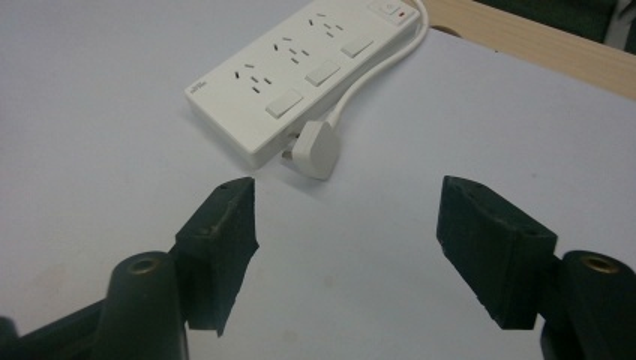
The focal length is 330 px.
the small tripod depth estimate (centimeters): Can't see any small tripod.
pixel of the white plug: x=314, y=152
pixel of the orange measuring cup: No orange measuring cup visible.
